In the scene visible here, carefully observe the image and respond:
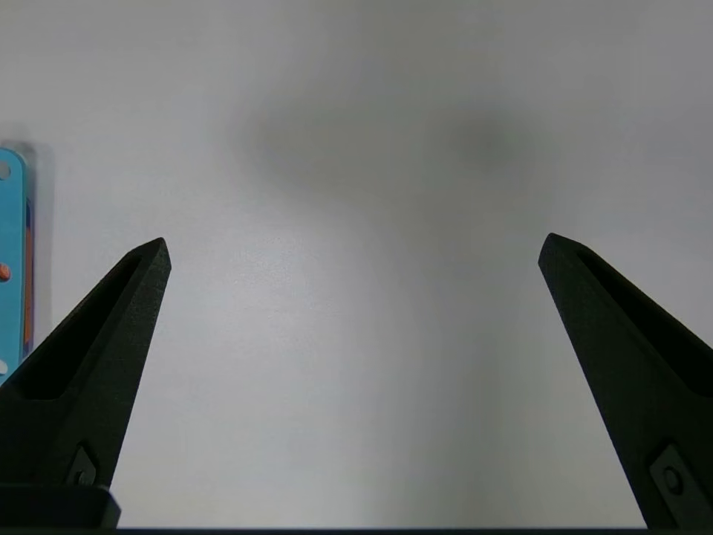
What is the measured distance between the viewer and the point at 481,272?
258 mm

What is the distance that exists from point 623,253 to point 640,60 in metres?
0.094

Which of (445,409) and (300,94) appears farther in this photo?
(445,409)

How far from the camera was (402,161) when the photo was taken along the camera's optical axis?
0.242 m

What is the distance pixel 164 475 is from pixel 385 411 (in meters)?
0.130

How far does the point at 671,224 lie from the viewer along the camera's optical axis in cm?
26.4

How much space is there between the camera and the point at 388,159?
0.241 m

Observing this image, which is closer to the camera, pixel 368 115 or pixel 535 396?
pixel 368 115

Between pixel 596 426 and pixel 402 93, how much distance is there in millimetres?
213

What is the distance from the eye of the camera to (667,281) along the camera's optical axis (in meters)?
0.270

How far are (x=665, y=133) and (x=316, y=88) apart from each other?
0.575 ft

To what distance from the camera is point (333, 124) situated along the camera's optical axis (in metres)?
0.235

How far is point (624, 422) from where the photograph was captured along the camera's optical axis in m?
0.092

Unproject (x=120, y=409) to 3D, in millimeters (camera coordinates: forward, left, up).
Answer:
(90, 46, -28)

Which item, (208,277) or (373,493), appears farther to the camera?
(373,493)

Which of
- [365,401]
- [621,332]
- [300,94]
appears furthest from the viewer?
[365,401]

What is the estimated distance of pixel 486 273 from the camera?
259mm

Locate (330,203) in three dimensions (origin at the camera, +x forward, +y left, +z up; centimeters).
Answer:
(24.3, 1.4, 3.2)

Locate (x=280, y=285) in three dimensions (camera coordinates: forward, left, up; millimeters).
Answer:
(248, 40, -9)

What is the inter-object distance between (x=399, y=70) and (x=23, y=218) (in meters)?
0.193

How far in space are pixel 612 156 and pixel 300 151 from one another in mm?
156

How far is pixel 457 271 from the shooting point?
25.7 centimetres

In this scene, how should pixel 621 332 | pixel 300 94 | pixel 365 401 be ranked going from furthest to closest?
pixel 365 401
pixel 300 94
pixel 621 332
